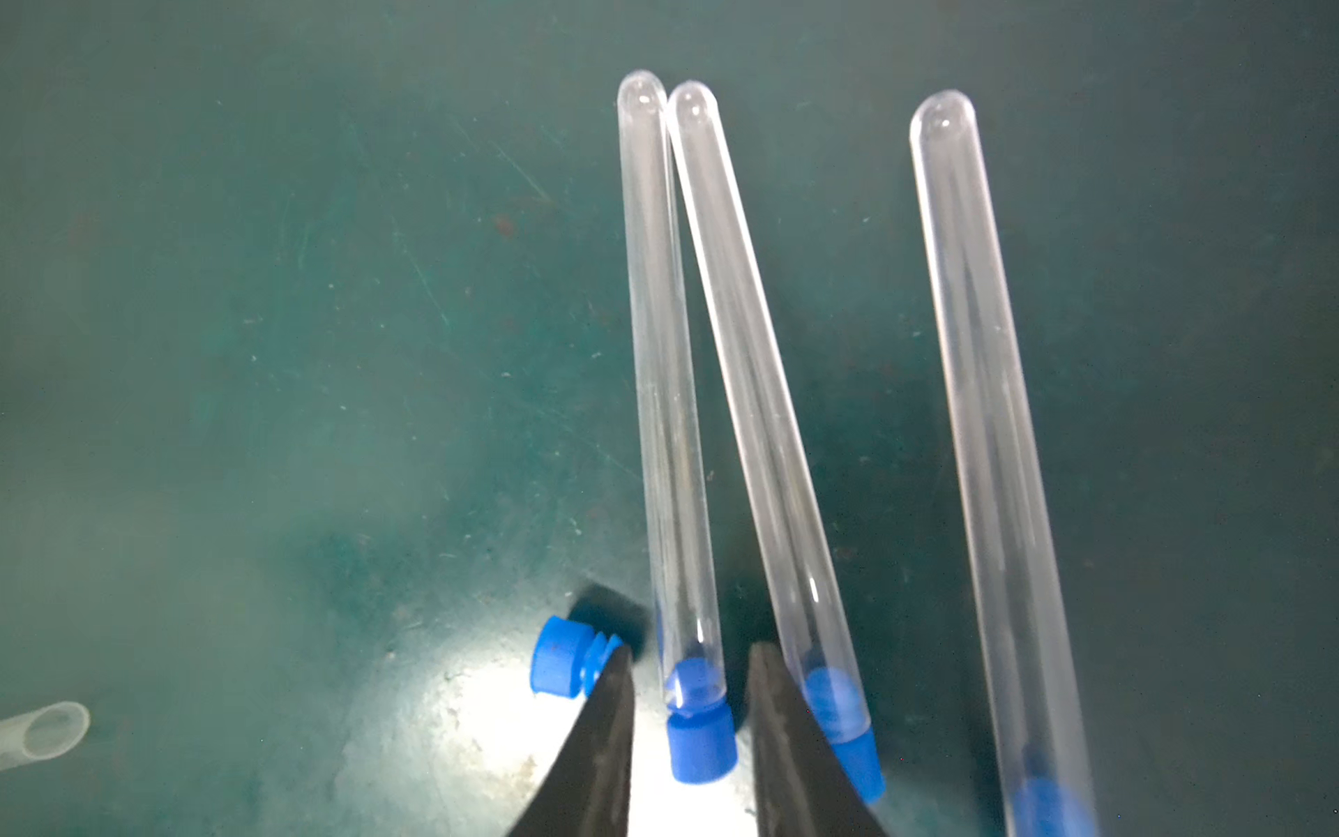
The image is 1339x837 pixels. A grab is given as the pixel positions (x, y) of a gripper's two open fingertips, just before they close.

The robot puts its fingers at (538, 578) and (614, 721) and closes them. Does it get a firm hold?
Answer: Yes

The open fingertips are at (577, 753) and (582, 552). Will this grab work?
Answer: Yes

